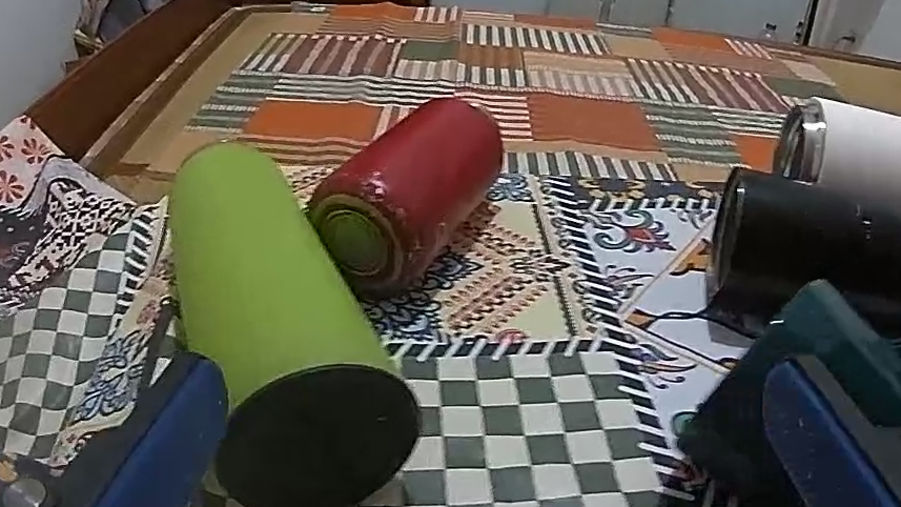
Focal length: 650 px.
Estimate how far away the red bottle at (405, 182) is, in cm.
29.4
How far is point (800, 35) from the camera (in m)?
2.27
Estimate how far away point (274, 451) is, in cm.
16.2
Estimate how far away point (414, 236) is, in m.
0.27
